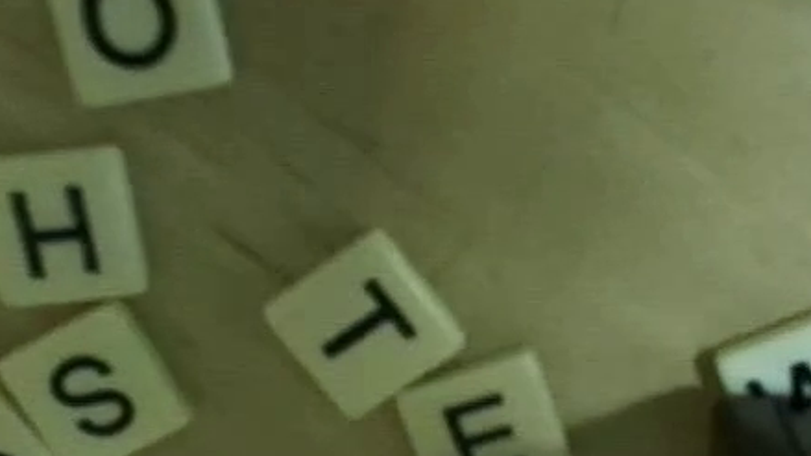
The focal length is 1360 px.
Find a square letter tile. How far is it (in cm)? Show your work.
Position in the image: (368, 325)
Edge pixels: (306, 370), (425, 283)
Span in the image = √((425 - 306)² + (370 - 283)²) = 147 px
Real span ≈ 1.9 cm
Depth = focal length · real span / span in the image = 1360 · 1.9 / 147 = 17.6 cm
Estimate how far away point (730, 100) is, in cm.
16.0
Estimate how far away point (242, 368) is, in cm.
17.6
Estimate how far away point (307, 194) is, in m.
0.167
